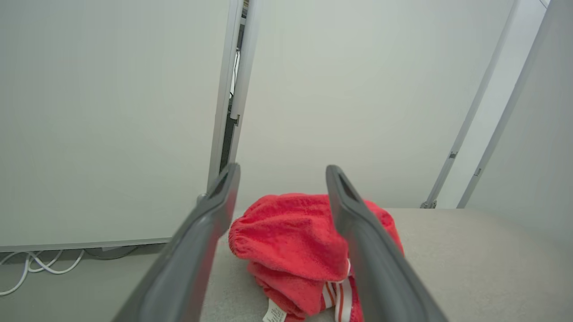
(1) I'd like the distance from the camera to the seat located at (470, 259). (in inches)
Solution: It's about 15.8 inches away.
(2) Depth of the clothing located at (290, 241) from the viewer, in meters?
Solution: It's roughly 0.241 meters from the lens.
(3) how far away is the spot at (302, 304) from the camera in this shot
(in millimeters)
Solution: It's roughly 202 millimeters from the lens.
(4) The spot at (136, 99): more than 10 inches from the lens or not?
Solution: Yes.
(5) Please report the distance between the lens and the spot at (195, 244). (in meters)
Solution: It's about 0.066 meters away.
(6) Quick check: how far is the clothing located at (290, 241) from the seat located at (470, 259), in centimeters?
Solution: The distance is about 40.0 centimeters.
